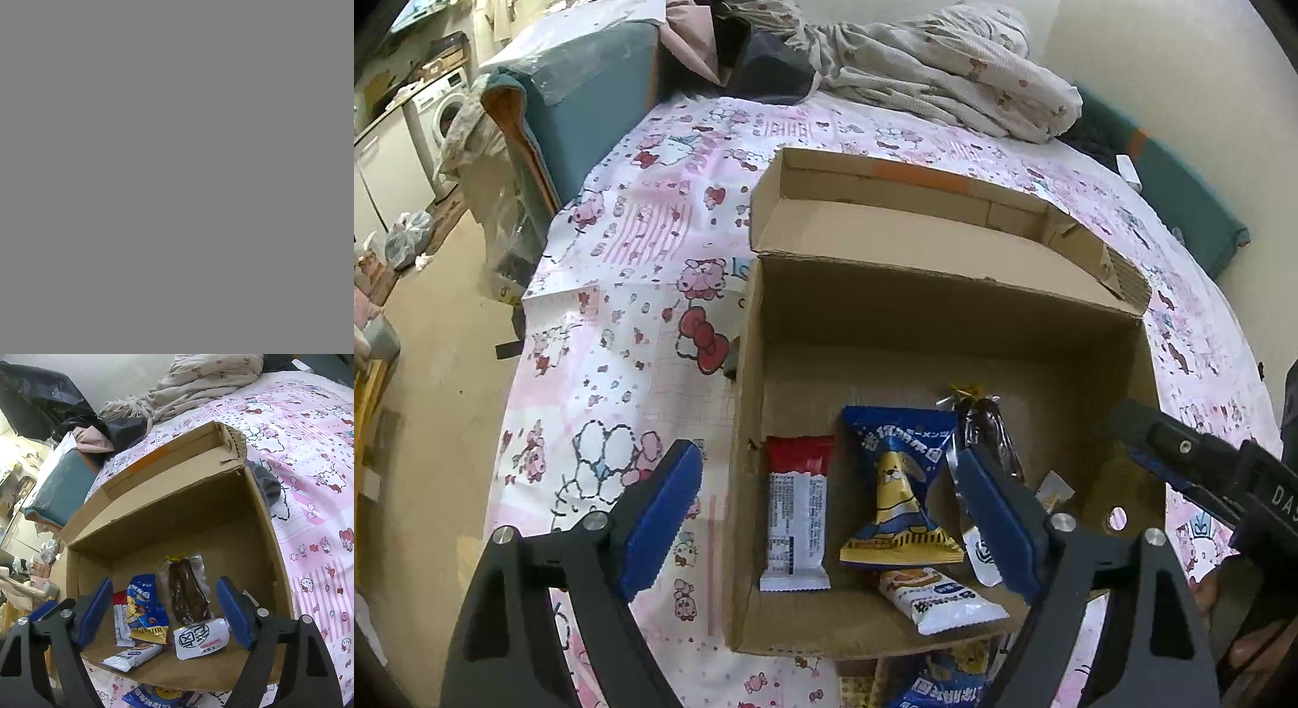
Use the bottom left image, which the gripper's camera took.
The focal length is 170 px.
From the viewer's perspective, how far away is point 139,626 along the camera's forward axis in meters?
0.204

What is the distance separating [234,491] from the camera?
16.0cm

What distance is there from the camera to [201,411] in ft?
1.834

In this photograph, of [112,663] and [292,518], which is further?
[292,518]

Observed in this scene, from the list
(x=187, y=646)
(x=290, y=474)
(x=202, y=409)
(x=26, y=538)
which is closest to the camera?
(x=187, y=646)

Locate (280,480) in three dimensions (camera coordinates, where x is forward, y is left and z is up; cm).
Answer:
(23.8, -17.8, 8.7)

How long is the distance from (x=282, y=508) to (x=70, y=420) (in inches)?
42.98

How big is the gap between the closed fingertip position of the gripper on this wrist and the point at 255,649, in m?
0.089

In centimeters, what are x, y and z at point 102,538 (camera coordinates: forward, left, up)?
(22.4, 10.7, -1.1)

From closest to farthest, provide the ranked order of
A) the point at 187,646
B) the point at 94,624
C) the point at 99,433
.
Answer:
1. the point at 94,624
2. the point at 187,646
3. the point at 99,433

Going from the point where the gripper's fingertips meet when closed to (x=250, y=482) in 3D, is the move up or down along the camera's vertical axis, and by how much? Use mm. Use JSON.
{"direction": "up", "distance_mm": 80}

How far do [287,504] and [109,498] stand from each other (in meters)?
0.367

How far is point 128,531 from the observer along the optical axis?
8.46 inches

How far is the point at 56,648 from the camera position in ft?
0.141

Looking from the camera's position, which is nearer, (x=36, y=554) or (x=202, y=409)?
(x=202, y=409)

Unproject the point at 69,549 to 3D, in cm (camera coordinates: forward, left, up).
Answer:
(23.6, 17.7, -3.0)

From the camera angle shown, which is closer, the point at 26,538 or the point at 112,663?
the point at 112,663

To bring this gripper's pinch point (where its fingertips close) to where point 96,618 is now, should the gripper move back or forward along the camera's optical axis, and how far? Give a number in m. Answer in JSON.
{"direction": "back", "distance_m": 0.051}

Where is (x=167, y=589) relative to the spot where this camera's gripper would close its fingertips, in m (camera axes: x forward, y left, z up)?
(0.111, 0.005, -0.048)

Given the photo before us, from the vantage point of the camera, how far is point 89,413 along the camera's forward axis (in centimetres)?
75.5

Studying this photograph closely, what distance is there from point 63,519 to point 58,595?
135.4 centimetres

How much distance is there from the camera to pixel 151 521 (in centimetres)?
19.9

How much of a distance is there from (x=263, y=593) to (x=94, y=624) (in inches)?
7.23

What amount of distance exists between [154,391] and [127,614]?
114.2 cm

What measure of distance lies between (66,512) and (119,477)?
332mm

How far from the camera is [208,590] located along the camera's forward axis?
20.9 centimetres

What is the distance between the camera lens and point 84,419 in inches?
28.92
